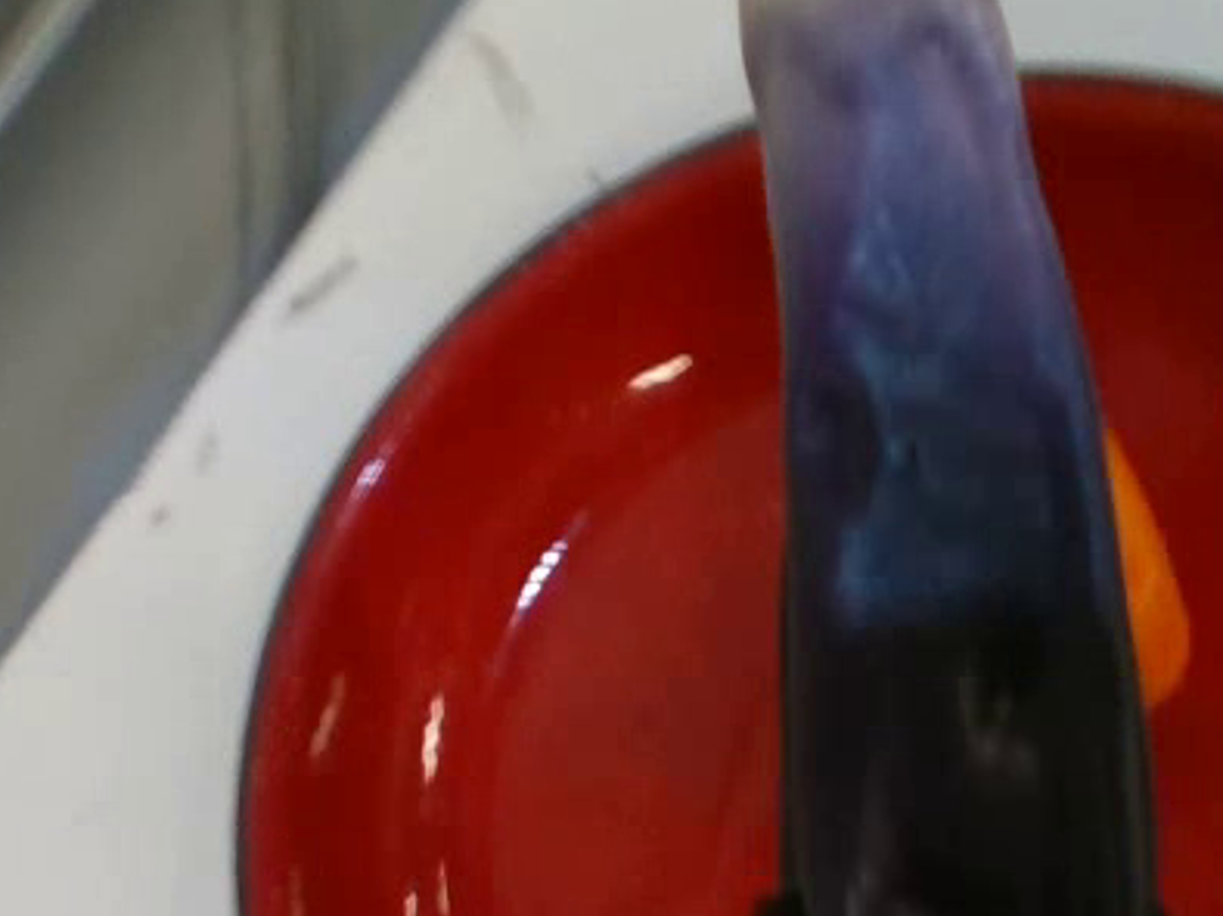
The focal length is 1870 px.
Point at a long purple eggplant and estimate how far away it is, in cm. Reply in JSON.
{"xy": [966, 756], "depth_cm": 15.6}
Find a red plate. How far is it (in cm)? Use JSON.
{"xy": [510, 784], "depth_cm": 35.6}
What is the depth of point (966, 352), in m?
0.163
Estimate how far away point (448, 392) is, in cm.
34.4
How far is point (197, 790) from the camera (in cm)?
37.7
